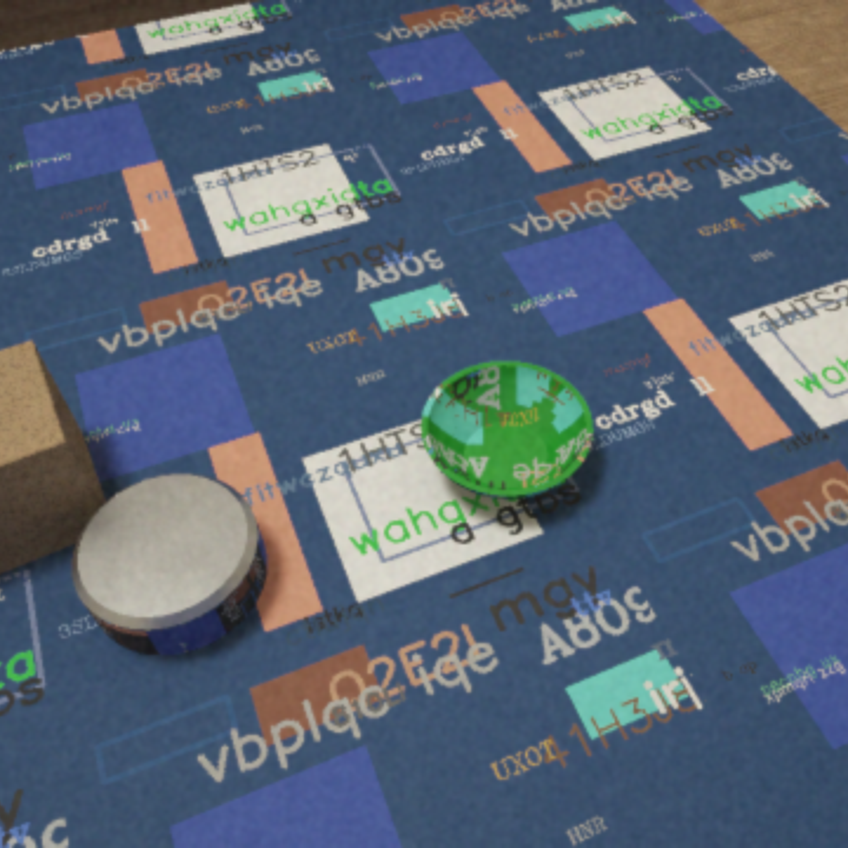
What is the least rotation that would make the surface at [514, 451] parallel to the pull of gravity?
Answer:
about 90°
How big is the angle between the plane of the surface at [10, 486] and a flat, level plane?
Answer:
about 90°
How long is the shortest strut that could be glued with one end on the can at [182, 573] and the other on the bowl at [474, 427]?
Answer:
about 9.0 cm
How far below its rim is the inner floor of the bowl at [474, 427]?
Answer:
about 2.6 cm
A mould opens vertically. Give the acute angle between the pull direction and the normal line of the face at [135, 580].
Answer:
about 0°
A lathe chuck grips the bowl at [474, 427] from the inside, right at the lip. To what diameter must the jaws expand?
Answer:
about 8.3 cm
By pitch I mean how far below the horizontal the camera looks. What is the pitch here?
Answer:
about 51°
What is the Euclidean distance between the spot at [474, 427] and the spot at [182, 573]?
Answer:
about 17.3 cm
